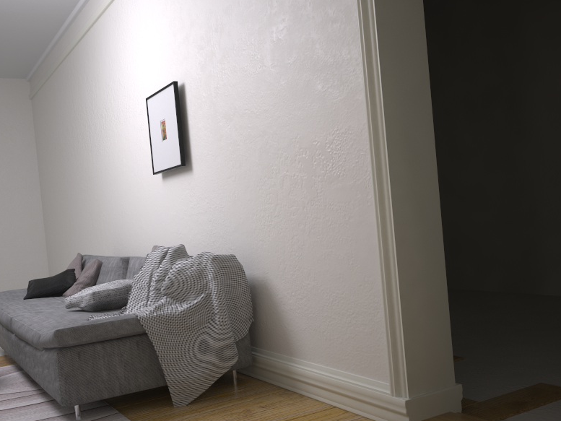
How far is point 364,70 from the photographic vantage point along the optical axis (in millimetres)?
2684

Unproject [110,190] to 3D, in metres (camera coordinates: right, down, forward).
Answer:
(-1.61, -0.19, 6.05)

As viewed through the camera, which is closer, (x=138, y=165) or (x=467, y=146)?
(x=138, y=165)

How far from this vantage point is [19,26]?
22.4 ft

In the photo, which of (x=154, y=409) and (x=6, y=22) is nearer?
(x=154, y=409)

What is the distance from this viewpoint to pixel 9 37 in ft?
23.5

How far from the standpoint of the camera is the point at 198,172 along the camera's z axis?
4270 millimetres

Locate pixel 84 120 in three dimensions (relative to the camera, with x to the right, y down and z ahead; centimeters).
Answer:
(-205, -94, 668)

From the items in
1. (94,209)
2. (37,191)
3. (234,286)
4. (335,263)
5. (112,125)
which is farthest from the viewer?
(37,191)

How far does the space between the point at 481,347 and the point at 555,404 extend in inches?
48.1

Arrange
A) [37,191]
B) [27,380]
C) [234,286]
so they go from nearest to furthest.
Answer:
[234,286] < [27,380] < [37,191]

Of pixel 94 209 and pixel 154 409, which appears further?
pixel 94 209

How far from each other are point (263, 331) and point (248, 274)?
35cm

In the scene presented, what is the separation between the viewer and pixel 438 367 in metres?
2.71

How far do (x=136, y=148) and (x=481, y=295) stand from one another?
358 centimetres

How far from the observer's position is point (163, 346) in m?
3.29

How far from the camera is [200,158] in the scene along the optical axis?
13.9 feet

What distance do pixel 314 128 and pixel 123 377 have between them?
1.59 meters

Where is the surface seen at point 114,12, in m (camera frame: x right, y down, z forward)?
(-1.42, -1.69, 5.53)

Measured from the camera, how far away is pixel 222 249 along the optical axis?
13.3ft

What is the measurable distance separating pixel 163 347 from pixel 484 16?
480 cm

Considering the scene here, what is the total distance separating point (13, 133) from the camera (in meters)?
8.88

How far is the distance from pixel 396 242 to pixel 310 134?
2.52 ft
